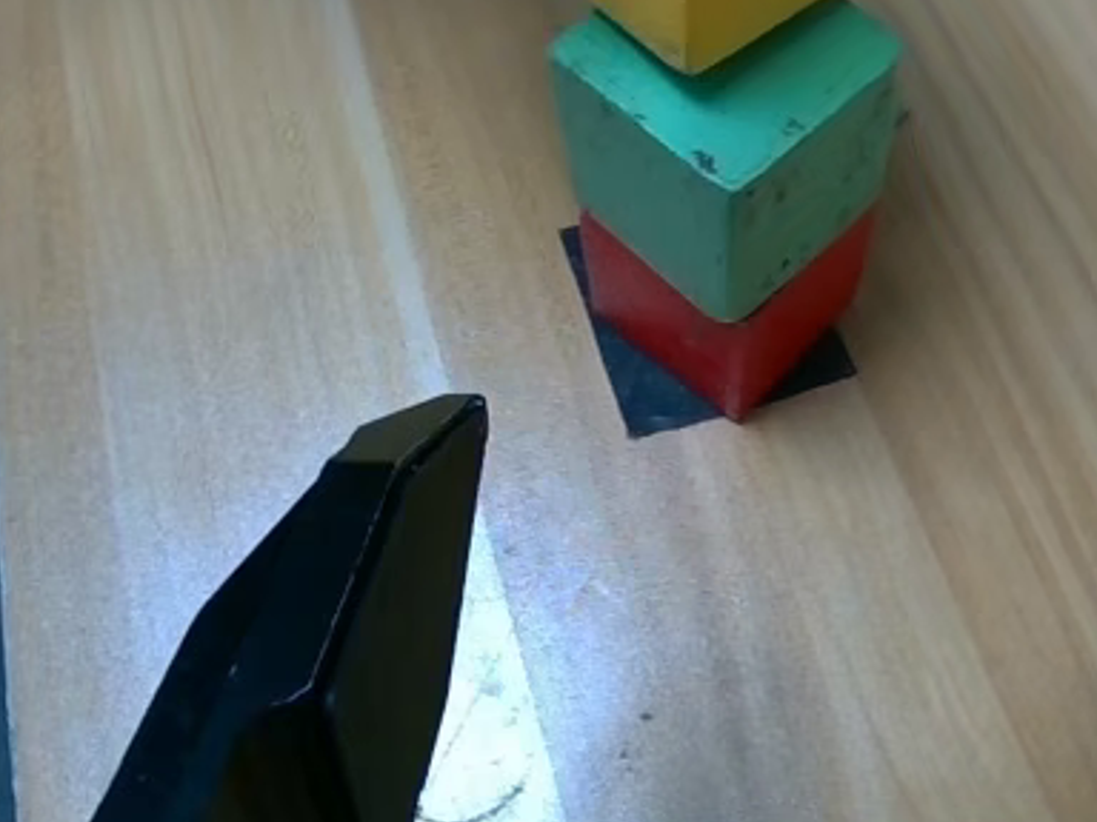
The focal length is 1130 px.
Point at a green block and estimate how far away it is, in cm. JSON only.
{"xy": [735, 169], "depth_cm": 16.4}
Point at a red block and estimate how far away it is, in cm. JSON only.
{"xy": [735, 363], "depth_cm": 20.8}
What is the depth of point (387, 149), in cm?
25.9
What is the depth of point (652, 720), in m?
0.200
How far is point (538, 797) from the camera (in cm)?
19.4
